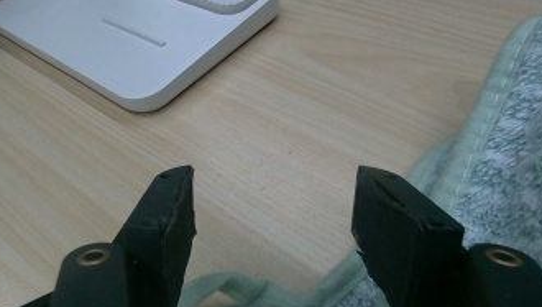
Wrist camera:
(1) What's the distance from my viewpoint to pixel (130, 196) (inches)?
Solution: The camera is 5.6 in from pixel (130, 196).
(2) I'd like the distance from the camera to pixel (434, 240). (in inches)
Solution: Roughly 2.7 in from the viewpoint.
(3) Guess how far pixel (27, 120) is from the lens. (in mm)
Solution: It's about 175 mm away.
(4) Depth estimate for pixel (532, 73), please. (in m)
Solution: Pixel (532, 73) sits about 0.125 m away.
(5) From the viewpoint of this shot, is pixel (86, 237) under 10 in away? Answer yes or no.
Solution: yes
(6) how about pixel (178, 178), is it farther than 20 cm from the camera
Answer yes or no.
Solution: no
